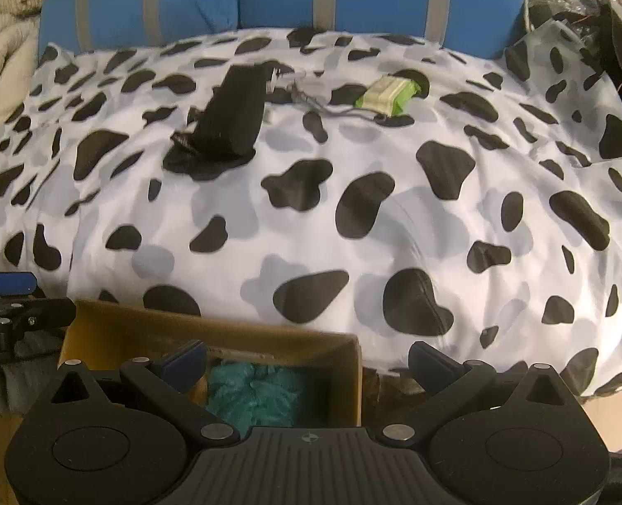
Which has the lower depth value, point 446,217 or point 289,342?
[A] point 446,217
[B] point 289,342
[B] point 289,342
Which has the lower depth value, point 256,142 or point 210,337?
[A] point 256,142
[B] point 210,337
[B] point 210,337
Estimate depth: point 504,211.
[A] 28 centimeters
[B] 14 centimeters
[A] 28 centimeters
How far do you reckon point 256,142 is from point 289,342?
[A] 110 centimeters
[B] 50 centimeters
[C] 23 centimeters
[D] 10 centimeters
[C] 23 centimeters
